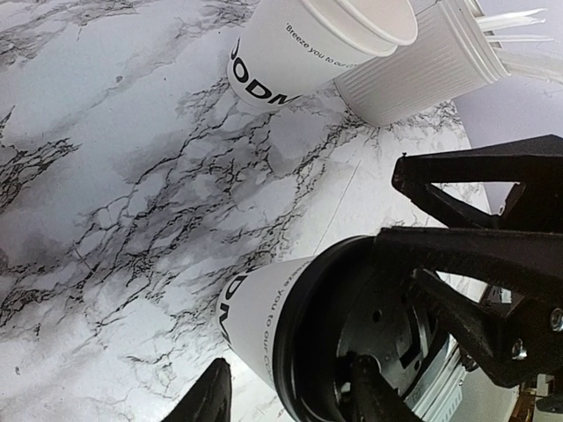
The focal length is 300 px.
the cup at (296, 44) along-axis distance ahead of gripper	110 mm
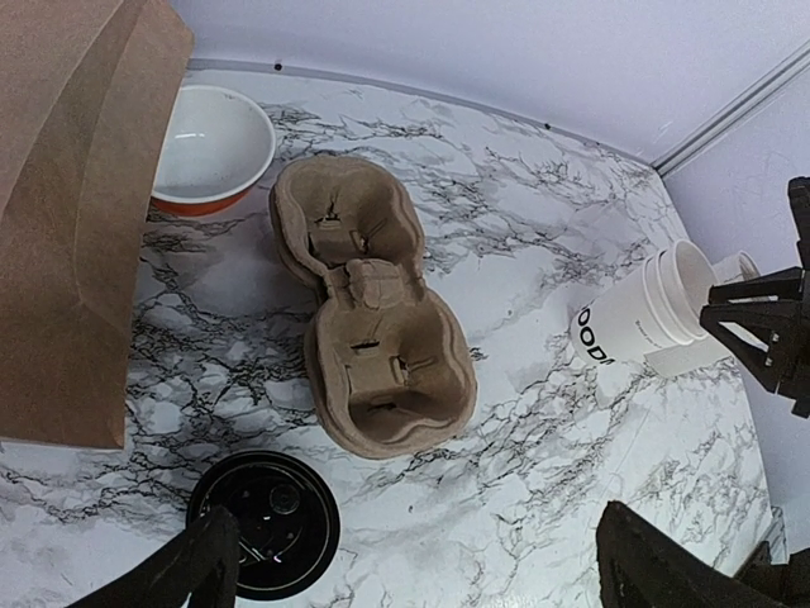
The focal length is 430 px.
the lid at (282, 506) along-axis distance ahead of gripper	100 mm
